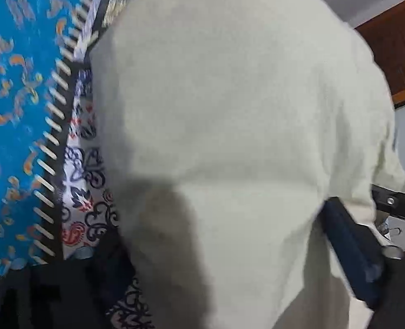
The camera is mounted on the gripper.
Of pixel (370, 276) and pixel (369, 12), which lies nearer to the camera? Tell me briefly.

Pixel (370, 276), by the look of it.

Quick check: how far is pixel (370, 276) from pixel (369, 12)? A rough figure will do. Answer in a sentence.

That's roughly 2.3m.

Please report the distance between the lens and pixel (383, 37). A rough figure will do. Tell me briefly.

Looks like 1.4m.

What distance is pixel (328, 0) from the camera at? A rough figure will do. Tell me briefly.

Estimated at 1.4m.

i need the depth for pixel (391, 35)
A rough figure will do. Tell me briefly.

About 1.3m.

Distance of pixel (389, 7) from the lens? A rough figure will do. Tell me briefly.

Roughly 1.3m from the viewpoint.

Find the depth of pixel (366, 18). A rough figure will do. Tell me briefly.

Estimated at 1.5m.

